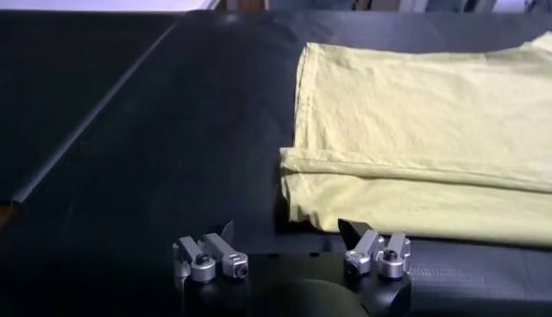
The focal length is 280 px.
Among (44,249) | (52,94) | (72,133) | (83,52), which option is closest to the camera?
(44,249)

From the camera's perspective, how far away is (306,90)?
0.40 m

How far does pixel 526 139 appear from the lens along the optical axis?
0.32 metres

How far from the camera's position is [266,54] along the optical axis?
0.48m

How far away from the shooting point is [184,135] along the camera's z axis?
34.6 centimetres

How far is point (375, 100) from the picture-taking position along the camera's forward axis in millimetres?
382

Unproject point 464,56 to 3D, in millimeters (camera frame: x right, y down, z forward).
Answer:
(302, -165, 450)

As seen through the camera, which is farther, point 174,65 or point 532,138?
point 174,65

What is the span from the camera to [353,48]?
488 millimetres

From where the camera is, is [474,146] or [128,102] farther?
[128,102]

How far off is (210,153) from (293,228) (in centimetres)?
13.3

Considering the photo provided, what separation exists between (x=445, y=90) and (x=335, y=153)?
0.21 meters

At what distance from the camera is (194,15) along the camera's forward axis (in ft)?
2.01

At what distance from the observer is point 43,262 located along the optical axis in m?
0.24

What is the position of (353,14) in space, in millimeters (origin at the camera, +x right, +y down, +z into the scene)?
(161, -304, 590)

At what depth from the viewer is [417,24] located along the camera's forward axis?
1.801 ft

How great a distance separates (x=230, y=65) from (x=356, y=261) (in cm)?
38.7

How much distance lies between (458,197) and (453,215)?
26 mm

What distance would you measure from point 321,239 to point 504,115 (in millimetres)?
293

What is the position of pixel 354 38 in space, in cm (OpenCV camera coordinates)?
(14.3, -22.1, 51.5)

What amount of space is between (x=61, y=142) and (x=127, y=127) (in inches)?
3.01

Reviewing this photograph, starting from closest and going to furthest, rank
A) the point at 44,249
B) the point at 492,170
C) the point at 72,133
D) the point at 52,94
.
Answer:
the point at 44,249 → the point at 492,170 → the point at 72,133 → the point at 52,94

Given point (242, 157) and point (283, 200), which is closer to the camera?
point (283, 200)
